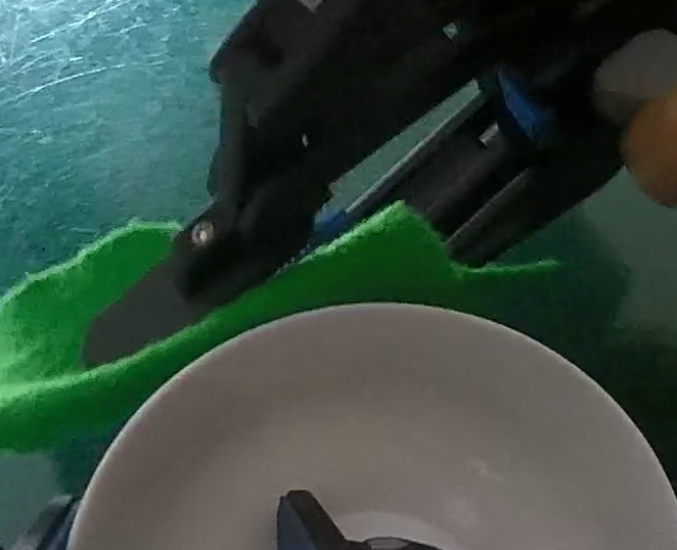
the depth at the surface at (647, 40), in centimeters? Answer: roughly 14.9 cm
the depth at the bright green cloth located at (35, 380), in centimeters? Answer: roughly 14.8 cm
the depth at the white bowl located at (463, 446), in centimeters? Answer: roughly 14.4 cm
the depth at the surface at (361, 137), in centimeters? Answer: roughly 14.0 cm
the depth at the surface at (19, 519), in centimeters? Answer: roughly 17.9 cm
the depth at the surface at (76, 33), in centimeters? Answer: roughly 28.7 cm
